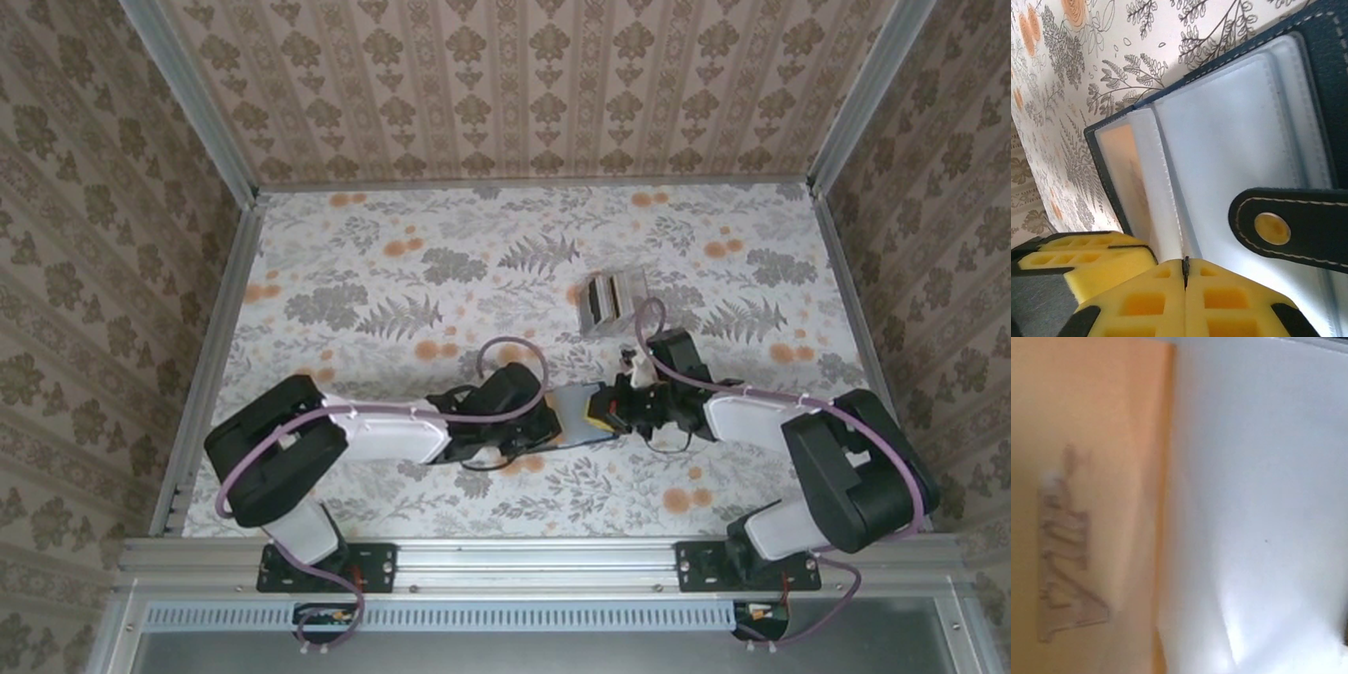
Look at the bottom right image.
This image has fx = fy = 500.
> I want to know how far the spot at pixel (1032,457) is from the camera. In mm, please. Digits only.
80
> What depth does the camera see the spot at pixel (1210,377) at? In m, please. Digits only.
0.10
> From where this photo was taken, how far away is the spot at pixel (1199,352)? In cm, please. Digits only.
10
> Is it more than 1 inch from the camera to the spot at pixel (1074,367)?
yes
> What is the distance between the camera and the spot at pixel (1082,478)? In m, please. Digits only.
0.09
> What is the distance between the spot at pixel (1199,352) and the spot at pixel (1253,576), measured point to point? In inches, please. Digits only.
2
